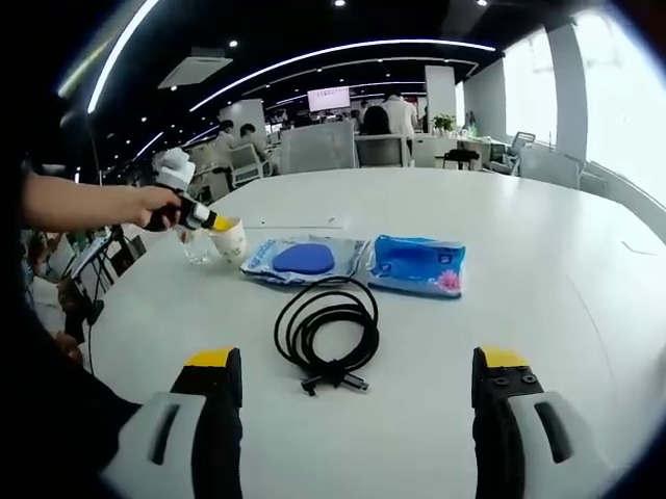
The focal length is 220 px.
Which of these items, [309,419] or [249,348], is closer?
[309,419]

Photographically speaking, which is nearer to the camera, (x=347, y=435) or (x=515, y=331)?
(x=347, y=435)

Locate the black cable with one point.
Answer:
(326, 331)

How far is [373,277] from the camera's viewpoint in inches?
12.33

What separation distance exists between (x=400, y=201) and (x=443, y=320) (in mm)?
427

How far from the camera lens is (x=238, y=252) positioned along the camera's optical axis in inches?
15.79

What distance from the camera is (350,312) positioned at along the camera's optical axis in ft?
0.912

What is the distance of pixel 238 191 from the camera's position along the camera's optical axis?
1025mm

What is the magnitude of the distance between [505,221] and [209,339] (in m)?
0.664

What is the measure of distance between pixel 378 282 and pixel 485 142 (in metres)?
3.034

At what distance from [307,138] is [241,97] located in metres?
5.472

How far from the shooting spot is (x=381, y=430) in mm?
152

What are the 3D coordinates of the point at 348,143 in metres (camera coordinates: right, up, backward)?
(-0.012, 0.627, -1.131)

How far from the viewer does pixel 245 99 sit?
14.276ft

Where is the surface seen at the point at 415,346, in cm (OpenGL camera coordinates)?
(7.5, -10.6, -22.8)

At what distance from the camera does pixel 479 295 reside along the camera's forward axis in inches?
10.83

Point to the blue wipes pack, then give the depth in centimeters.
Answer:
(418,264), 30.9 centimeters

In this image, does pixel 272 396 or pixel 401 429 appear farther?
pixel 272 396

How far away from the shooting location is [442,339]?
229 millimetres
